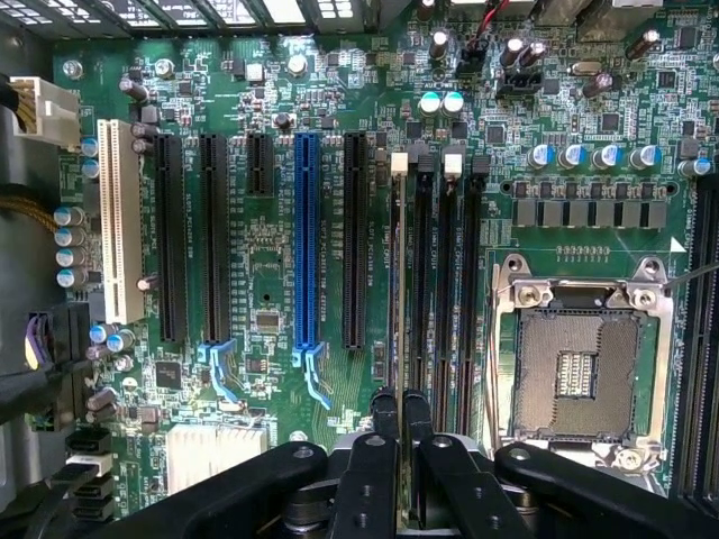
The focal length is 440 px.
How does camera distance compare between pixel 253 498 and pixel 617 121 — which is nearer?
pixel 253 498

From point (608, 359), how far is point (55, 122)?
253 mm

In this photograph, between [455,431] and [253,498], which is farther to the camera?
[455,431]

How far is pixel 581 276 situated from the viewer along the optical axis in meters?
0.19

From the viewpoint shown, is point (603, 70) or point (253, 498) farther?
point (603, 70)

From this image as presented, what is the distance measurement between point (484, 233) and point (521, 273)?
0.076 ft

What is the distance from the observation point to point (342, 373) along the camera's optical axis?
0.20 meters

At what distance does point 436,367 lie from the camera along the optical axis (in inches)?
7.55

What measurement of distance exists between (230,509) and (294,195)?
132 mm

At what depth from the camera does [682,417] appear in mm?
188

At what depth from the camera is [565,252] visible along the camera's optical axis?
185mm

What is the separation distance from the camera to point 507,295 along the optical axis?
18.7cm

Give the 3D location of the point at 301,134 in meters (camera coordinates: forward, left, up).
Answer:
(0.181, 0.023, 0.057)

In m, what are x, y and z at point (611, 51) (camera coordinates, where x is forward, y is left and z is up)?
(0.176, -0.102, 0.090)

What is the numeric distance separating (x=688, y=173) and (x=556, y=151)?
0.05 m

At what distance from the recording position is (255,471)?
0.09 metres

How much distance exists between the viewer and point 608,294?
185mm

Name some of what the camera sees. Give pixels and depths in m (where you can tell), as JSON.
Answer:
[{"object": "ram", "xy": [401, 282]}, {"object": "white clip", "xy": [399, 163], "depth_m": 0.170}, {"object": "open CPU socket", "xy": [579, 359], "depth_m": 0.188}]
